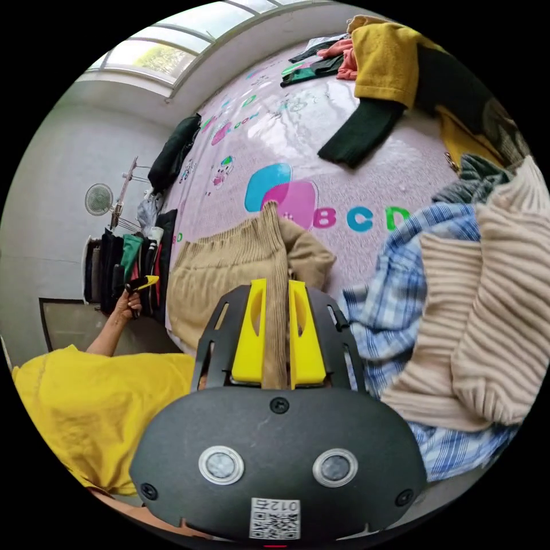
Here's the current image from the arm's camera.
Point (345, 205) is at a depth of 0.295 meters.
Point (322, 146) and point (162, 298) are 1.041 meters apart.
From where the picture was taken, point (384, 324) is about 0.202 meters away.
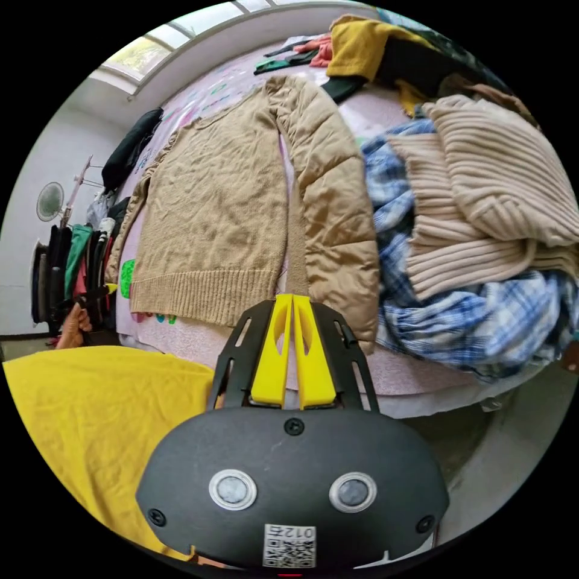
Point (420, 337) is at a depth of 0.167 meters.
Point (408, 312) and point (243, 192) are 0.378 meters apart.
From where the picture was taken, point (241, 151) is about 0.337 meters away.
